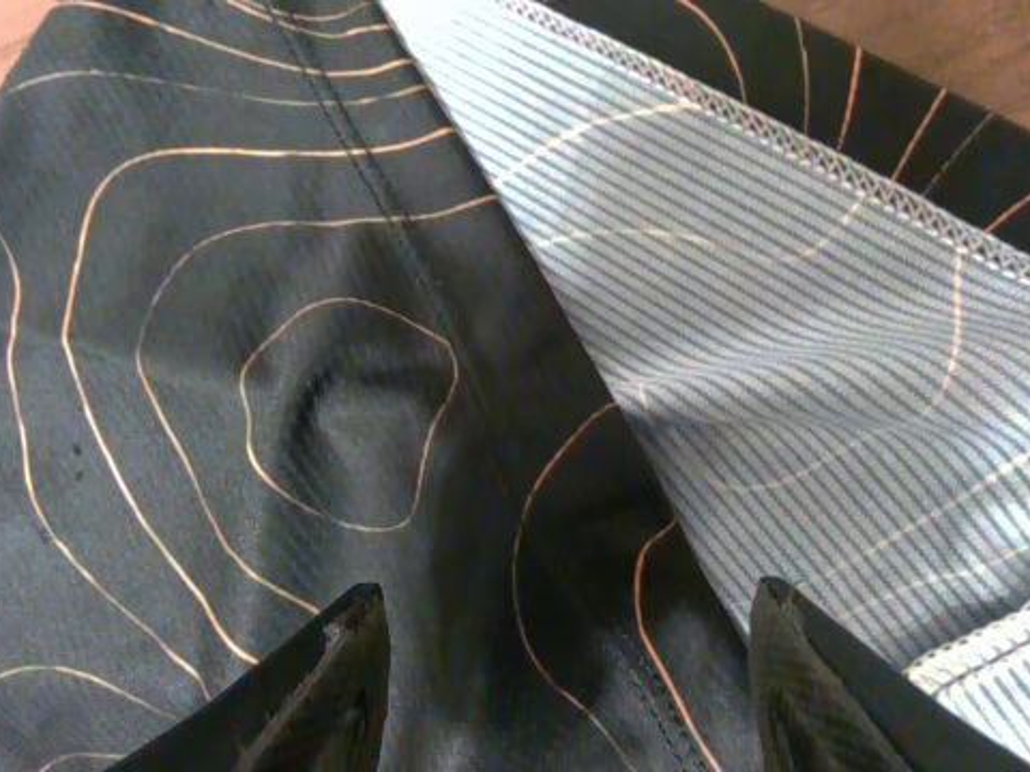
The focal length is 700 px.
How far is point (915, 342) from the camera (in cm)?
10.7
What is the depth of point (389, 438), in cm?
13.2
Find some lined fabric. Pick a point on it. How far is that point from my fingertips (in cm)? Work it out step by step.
Where the fingertips would meet: at (563, 638), depth ≈ 9.5 cm
Lined fabric: at (910, 419), depth ≈ 10.6 cm
Forward = object depth − fingertip depth = 10.6 − 9.5 = 1.1 cm
Right of the fingertips ≈ 5.3 cm
Down from the fingertips ≈ -2.9 cm
Distance = √(forward² + right² + down²) = √(1.1² + 5.3² + (-2.9)²) = 6.1 cm
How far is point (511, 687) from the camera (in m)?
0.12
